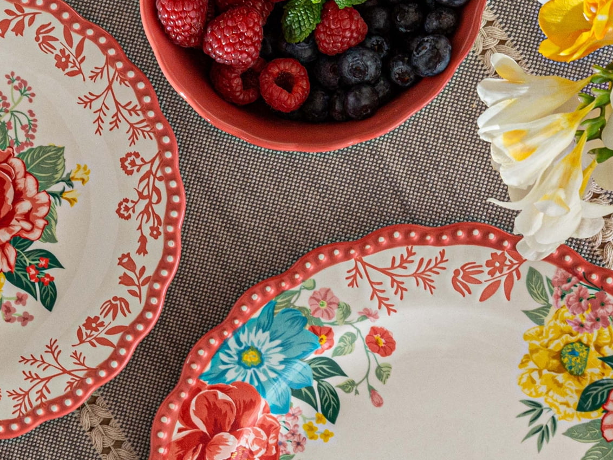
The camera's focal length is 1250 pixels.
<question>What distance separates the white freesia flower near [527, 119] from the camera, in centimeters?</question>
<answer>45.1</answer>
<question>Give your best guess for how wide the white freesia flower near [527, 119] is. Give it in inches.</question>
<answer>1.6</answer>
